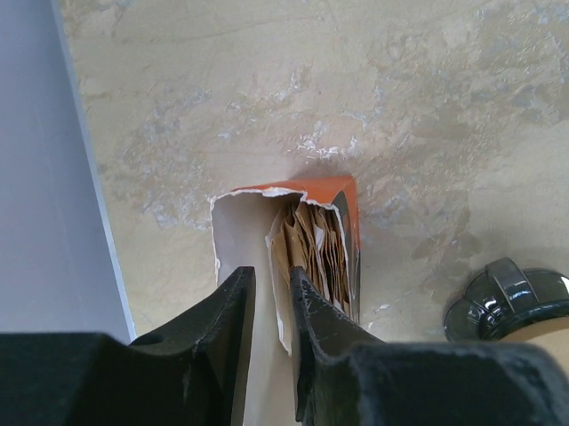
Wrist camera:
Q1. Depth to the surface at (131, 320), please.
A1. 340mm from the camera.

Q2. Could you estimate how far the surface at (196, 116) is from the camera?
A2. That's 286mm.

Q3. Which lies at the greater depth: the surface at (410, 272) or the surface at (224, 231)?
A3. The surface at (410, 272), I'd say.

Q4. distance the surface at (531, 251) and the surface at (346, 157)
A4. roughly 148mm

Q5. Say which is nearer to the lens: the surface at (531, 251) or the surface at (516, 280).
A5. Closer: the surface at (516, 280)

